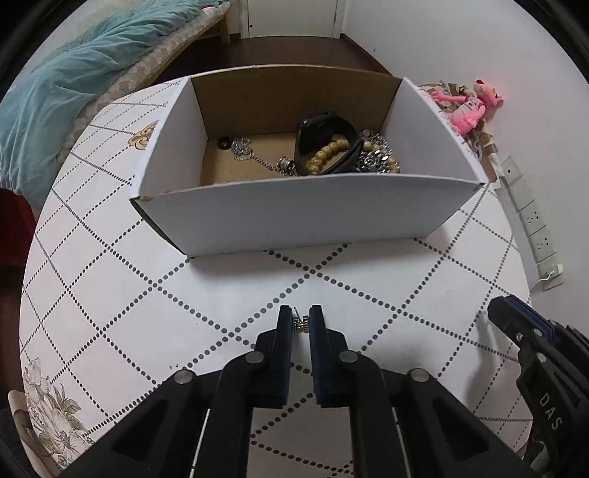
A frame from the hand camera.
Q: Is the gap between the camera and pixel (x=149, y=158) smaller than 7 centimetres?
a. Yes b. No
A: b
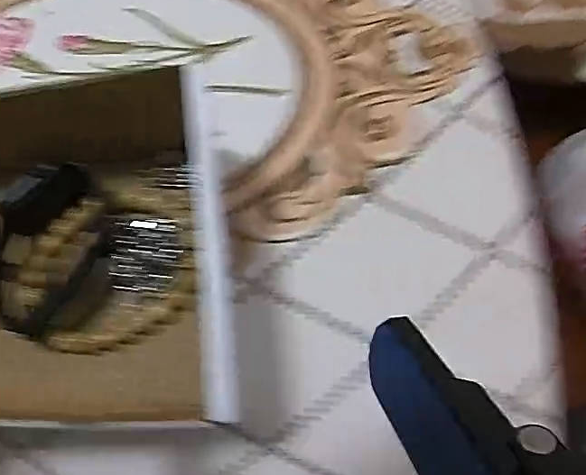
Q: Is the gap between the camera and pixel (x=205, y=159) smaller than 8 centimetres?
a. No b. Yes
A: a
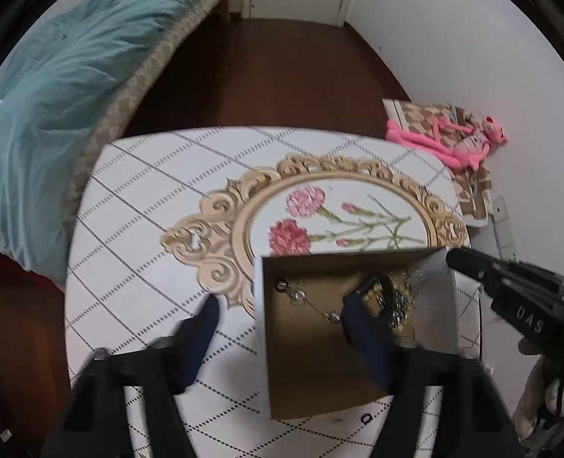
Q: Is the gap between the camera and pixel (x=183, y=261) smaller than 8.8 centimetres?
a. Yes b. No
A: b
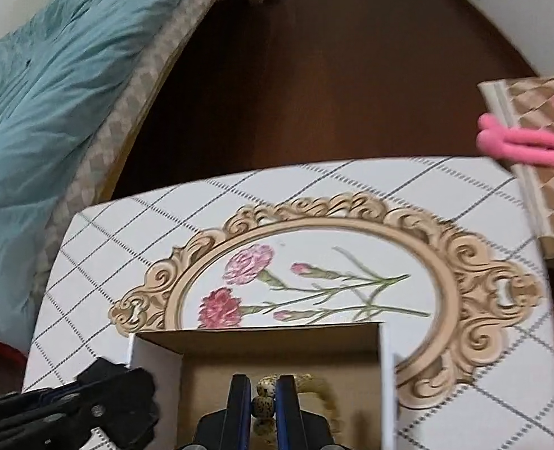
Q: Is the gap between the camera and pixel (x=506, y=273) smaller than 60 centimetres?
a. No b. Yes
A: b
